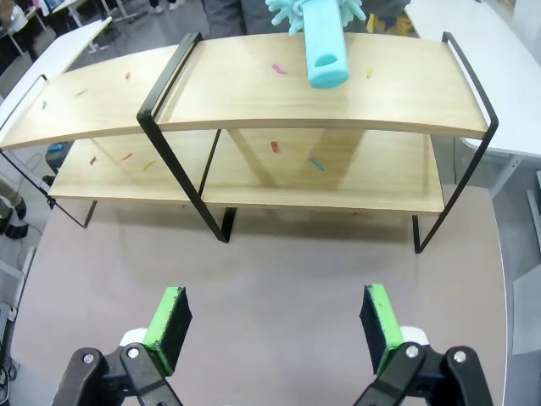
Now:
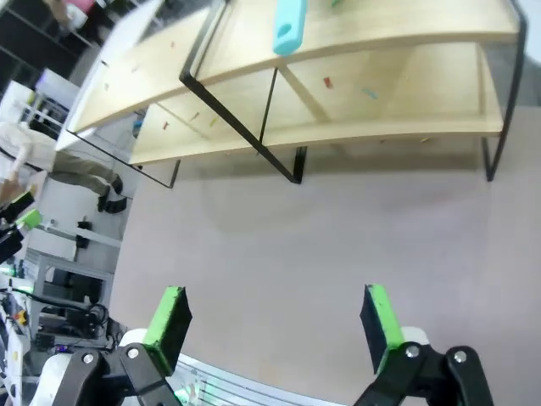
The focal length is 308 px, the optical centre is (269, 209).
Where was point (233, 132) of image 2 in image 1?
[169, 182]
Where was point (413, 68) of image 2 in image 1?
[362, 144]
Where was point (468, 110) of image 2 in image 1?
[413, 191]
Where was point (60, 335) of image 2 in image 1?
out of view
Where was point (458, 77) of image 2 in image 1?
[404, 158]
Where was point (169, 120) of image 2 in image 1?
[97, 155]
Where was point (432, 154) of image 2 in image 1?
[363, 225]
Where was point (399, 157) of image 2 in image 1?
[331, 226]
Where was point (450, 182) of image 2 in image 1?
[380, 253]
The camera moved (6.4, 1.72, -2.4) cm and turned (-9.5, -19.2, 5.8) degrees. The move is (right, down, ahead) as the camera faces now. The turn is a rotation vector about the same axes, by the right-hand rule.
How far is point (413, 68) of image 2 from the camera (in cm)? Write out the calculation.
Same point in image 1: (362, 144)
Lens distortion: too large to triangulate
Depth ~ 42.8 cm
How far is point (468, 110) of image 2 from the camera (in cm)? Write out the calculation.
Same point in image 1: (413, 191)
Lens distortion: too large to triangulate
Depth ~ 36.2 cm
